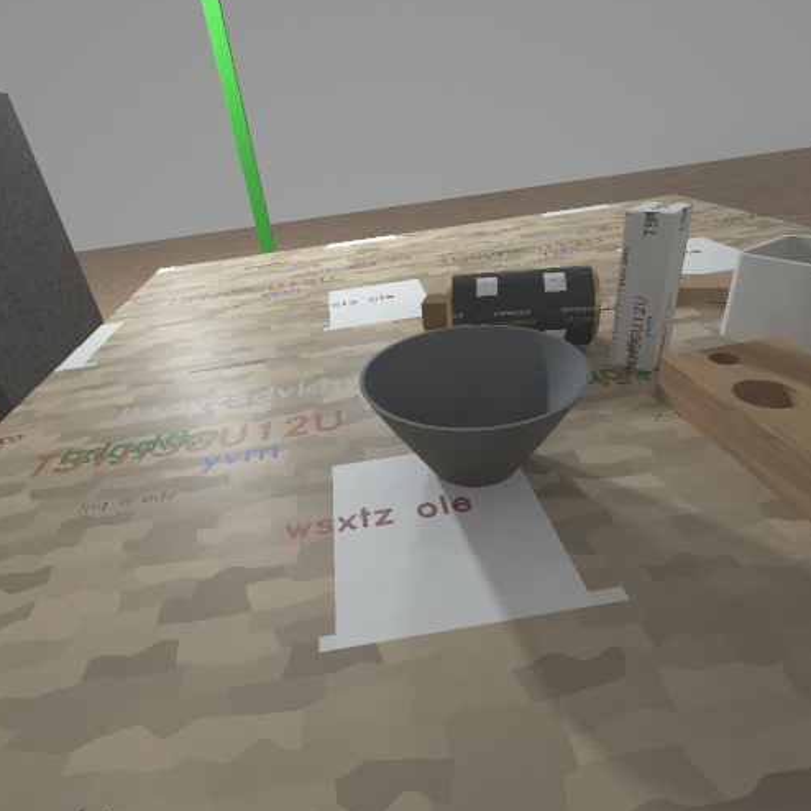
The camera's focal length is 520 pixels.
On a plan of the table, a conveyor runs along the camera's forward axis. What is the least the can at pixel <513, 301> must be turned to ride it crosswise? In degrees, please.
7
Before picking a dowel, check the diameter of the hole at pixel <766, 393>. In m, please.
0.034
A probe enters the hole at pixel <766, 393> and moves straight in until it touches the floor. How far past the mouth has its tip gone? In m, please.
0.014
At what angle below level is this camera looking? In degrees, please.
30
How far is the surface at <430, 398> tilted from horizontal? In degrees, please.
59
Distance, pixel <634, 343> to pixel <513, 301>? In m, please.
0.098
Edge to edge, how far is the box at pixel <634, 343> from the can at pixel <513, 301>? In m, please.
0.015
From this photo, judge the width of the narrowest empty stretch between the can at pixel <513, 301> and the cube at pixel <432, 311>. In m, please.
0.009
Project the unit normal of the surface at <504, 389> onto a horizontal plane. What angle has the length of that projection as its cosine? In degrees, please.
30
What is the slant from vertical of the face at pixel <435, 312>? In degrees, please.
1
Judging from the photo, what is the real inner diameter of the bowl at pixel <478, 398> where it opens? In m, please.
0.125
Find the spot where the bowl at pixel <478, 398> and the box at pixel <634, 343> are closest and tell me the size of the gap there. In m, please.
0.102
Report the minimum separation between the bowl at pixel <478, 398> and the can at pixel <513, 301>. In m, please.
0.079
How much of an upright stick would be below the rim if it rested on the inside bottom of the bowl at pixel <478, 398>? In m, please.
0.058
